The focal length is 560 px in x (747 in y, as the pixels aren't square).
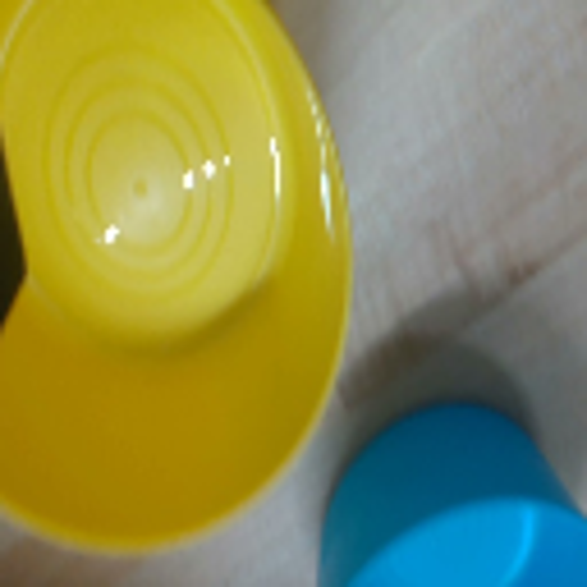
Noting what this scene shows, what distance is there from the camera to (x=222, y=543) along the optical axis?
0.22 metres

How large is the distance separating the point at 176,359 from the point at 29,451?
45 mm

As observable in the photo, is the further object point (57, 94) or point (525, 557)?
point (525, 557)

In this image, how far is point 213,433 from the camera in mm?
164

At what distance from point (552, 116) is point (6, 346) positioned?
0.556 feet

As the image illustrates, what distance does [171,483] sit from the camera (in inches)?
6.24

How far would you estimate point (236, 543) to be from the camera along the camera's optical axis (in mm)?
225

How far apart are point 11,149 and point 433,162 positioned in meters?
0.13

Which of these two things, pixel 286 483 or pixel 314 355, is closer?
pixel 314 355

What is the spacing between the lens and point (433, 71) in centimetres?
16.8

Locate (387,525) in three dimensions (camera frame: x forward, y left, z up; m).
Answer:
(0.174, -0.028, -0.053)

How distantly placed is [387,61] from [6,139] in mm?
113

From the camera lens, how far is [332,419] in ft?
0.69

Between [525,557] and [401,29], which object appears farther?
[525,557]

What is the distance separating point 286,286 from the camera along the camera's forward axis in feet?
0.56

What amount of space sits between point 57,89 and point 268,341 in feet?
0.27

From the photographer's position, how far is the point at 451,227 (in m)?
0.18

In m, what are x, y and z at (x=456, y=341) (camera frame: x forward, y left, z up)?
(0.200, -0.057, -0.013)

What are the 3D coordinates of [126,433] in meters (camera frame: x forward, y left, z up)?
(0.168, 0.050, -0.031)

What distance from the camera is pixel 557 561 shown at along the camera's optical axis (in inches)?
8.88

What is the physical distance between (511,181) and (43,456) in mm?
151
